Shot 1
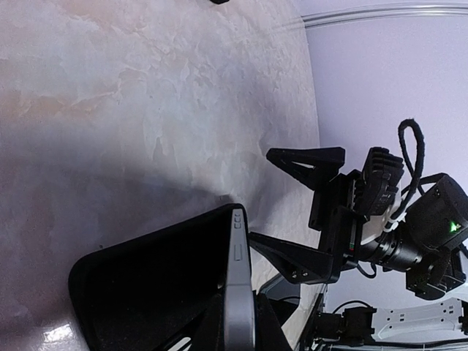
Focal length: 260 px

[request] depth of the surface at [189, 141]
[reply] 16.7 cm
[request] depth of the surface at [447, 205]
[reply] 17.3 cm
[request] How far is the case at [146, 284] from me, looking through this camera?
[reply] 10.2 cm
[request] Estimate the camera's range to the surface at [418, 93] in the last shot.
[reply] 53.3 cm
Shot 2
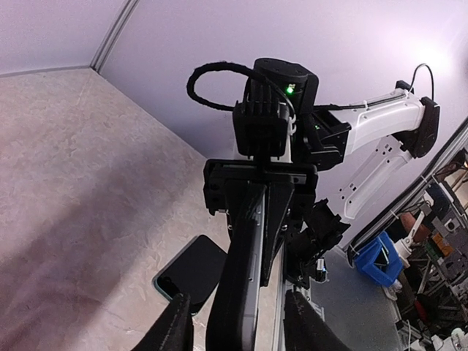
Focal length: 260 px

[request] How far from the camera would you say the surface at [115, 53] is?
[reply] 68.4 cm
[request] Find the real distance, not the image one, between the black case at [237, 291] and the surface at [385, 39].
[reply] 73.0 cm
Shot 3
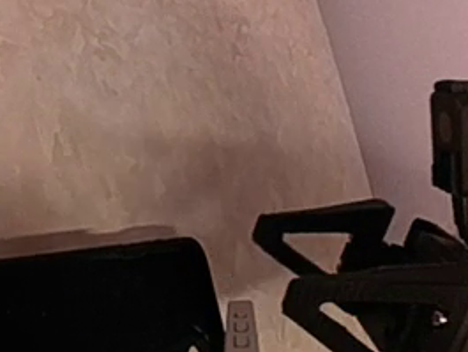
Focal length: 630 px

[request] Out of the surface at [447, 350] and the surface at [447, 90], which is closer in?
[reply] the surface at [447, 350]
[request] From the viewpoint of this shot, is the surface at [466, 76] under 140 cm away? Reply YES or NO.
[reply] YES
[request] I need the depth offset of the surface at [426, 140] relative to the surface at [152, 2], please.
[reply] 41.8 cm
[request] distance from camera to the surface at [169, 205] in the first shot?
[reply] 14.9 cm
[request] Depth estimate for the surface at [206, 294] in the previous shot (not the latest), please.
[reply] 33.9 cm
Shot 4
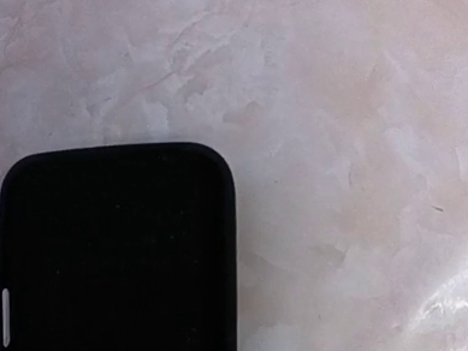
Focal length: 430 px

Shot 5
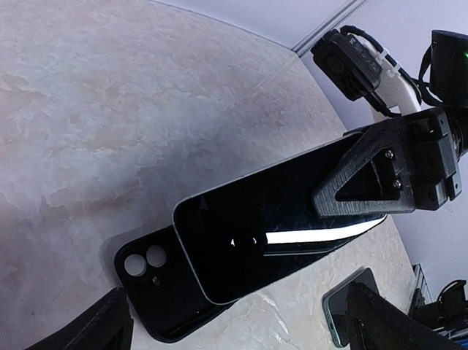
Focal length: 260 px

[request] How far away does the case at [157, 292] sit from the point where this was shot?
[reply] 16.4 cm
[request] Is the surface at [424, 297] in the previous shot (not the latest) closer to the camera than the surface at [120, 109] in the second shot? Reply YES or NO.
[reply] YES
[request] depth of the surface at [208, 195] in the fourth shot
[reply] 12.8 cm
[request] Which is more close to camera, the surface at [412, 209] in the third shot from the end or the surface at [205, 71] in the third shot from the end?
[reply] the surface at [205, 71] in the third shot from the end
